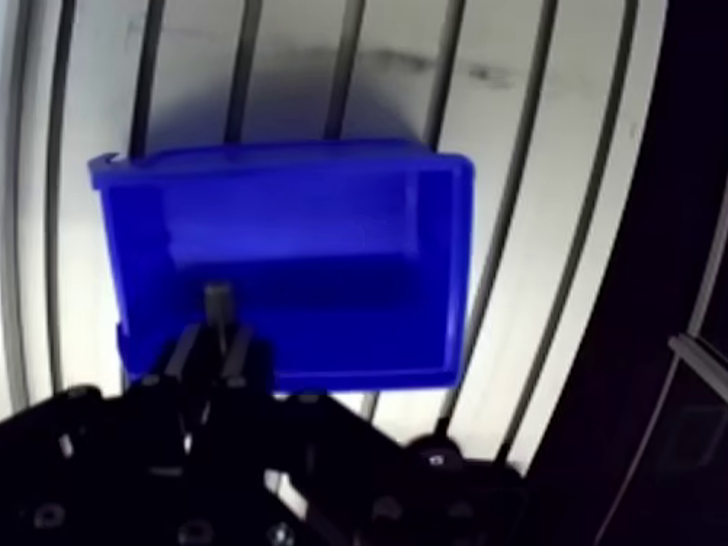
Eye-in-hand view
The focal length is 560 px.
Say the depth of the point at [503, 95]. 27.5 cm
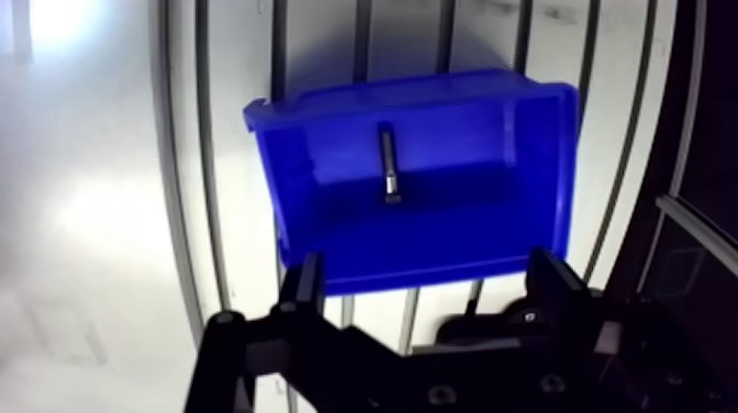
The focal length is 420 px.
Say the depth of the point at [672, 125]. 118.5 cm
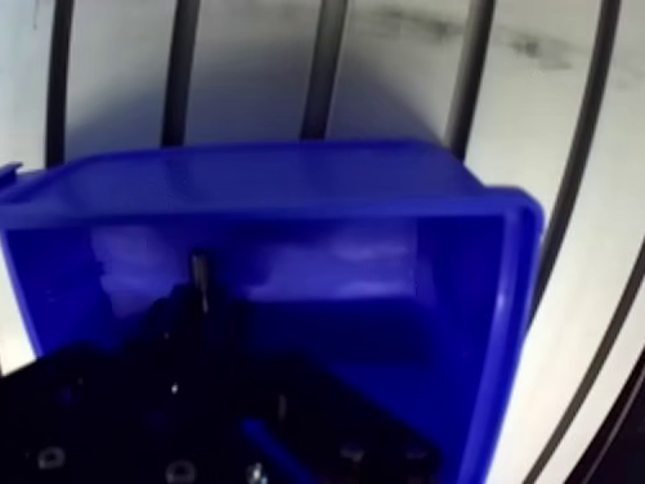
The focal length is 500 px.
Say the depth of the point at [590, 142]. 16.6 cm
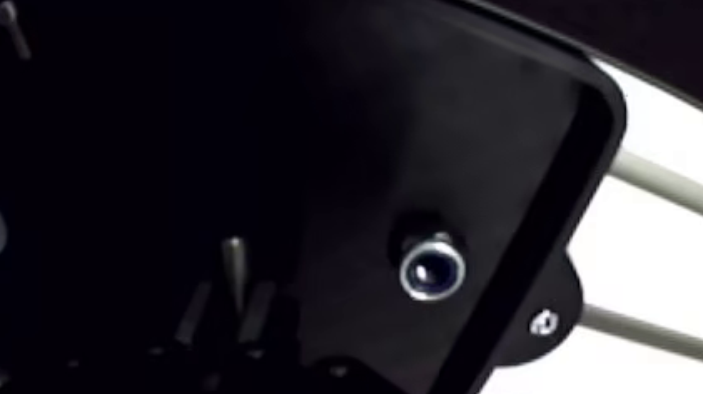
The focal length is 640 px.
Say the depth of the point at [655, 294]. 18.7 cm
